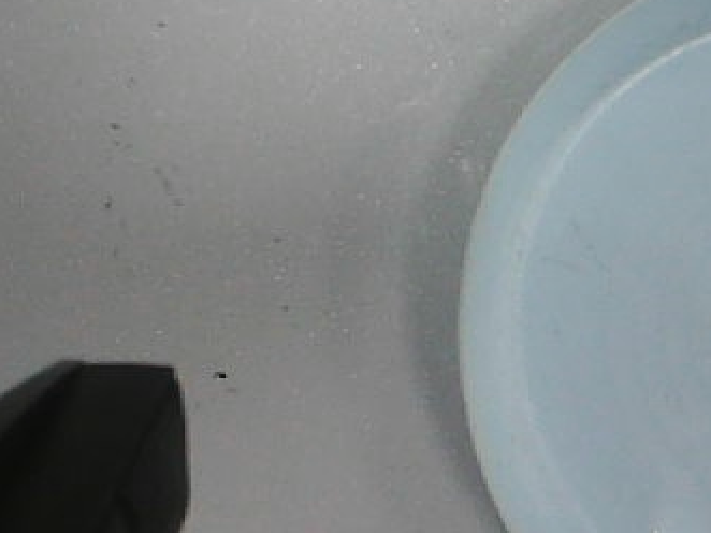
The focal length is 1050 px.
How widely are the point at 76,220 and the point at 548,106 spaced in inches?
4.94

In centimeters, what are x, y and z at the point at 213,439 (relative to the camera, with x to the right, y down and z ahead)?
(-3.5, 4.3, 27.4)

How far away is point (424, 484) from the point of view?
26.4cm

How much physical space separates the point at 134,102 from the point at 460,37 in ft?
0.286

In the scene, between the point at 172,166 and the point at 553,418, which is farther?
the point at 172,166

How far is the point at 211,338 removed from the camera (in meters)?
0.276

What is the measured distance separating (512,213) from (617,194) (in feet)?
0.090

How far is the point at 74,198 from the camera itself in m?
0.284

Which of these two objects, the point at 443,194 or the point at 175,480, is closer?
the point at 175,480

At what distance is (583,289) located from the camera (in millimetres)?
258

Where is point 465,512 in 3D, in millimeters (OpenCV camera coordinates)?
(27, 61, 262)

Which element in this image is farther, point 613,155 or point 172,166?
point 172,166

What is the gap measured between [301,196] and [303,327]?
0.110 ft

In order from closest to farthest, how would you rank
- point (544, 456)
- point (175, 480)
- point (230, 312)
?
point (175, 480) < point (544, 456) < point (230, 312)

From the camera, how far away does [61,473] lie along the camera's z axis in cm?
9.6

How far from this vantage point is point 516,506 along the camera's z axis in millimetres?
242

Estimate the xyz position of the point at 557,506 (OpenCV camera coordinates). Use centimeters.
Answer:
(4.8, 5.7, 25.0)

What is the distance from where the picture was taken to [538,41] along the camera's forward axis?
266 millimetres

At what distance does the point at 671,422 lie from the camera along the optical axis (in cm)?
25.3

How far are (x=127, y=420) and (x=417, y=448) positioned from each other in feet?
0.555

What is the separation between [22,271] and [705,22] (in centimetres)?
18.6

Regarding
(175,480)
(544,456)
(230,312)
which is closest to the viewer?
(175,480)

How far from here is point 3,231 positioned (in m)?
0.286
